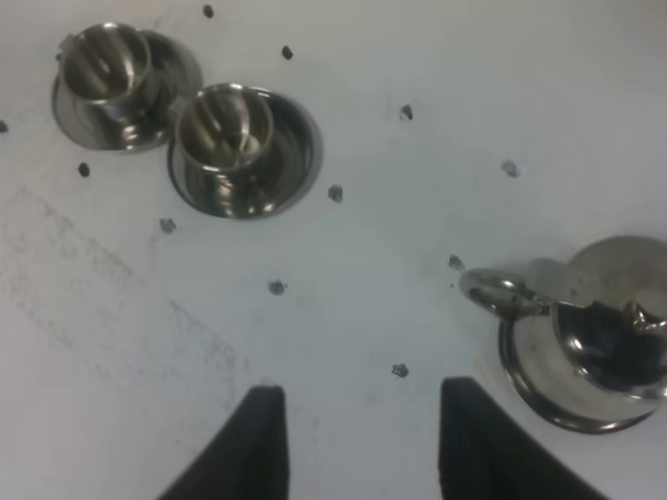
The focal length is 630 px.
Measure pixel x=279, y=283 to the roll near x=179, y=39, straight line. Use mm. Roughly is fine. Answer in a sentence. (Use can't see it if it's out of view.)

can't see it

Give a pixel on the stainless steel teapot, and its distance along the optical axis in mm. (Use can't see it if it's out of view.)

x=584, y=354, 270 millimetres

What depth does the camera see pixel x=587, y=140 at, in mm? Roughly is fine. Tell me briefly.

403 millimetres or so.

